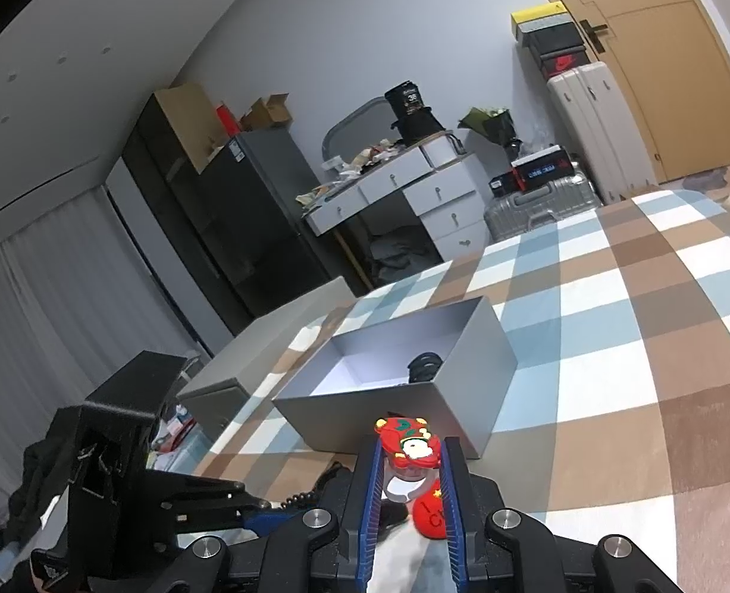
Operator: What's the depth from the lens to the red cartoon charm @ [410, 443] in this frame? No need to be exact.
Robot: 11 cm
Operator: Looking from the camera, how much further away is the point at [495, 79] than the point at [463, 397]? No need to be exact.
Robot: 150 cm
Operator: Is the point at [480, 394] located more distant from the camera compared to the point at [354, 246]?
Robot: no
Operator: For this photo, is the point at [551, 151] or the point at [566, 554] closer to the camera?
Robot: the point at [566, 554]
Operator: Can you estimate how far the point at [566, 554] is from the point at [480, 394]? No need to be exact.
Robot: 16 cm
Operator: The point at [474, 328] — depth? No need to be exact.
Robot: 23 cm
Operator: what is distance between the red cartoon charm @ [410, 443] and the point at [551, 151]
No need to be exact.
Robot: 143 cm
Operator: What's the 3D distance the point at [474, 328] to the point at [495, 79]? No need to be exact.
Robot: 203 cm
